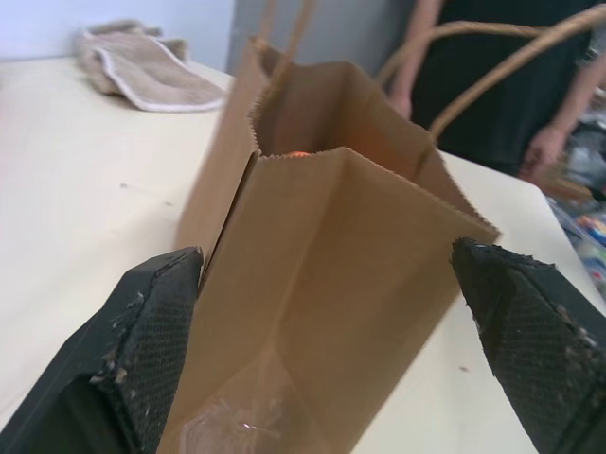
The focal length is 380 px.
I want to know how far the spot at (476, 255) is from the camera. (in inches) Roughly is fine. I'd say 4 inches.
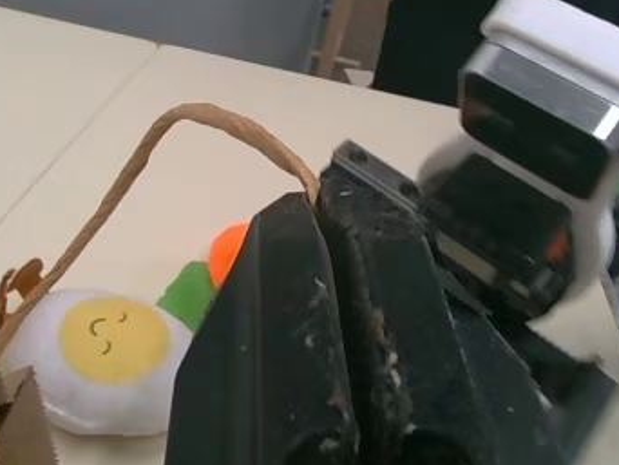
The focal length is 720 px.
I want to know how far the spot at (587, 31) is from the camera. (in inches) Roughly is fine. I'd say 6 inches.
